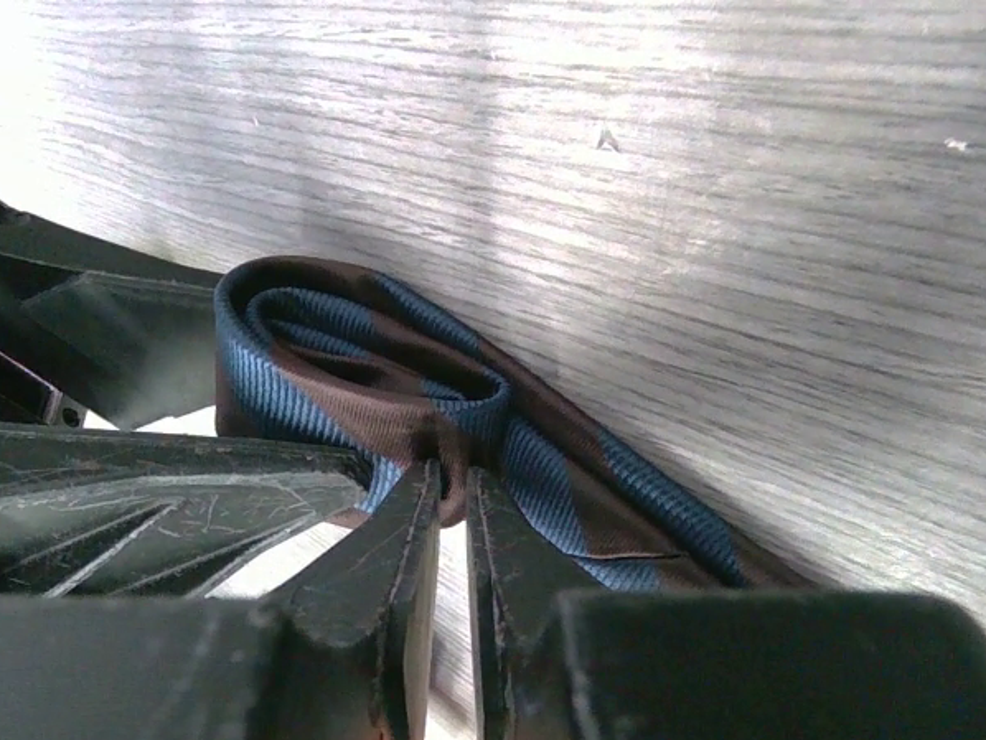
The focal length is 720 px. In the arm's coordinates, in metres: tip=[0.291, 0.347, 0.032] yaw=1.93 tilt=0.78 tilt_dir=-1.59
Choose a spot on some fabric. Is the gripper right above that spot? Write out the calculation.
Fabric: at (355, 370)
Going straight down, the gripper lands at: (449, 478)
Gap right in the picture ≈ -0.021 m
Gap up in the picture ≈ 0.022 m
Picture right, in the arm's axes = (cos(yaw), sin(yaw)) = (cos(1.93), sin(1.93)) = (-0.352, 0.936)
Picture up, in the arm's axes = (-sin(yaw), cos(yaw)) = (-0.936, -0.352)
Move = gap right · picture right + gap up · picture up = -0.021 · (-0.352, 0.936) + 0.022 · (-0.936, -0.352) = (-0.013, -0.027) m
New position = tip + move = (0.291, 0.347) + (-0.013, -0.027) = (0.278, 0.320) m
Length of the move = √((-0.013)² + (-0.027)²) = 0.030 m
Lined up (within 0.02 m)? 0.030 ≥ 0.02, so no
